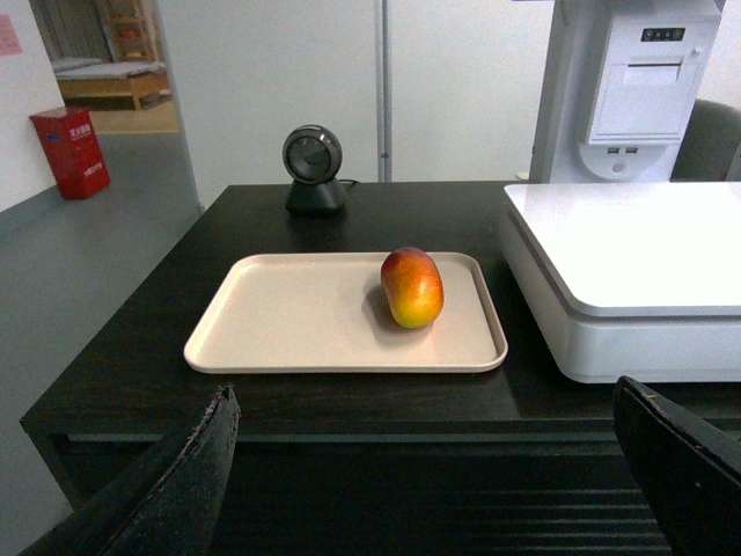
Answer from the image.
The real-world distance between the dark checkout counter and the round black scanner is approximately 39.3 centimeters.
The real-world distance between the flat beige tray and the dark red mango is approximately 12.3 centimeters.
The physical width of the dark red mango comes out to 5.7 centimeters.
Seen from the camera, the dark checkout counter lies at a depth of 44.5 centimeters.
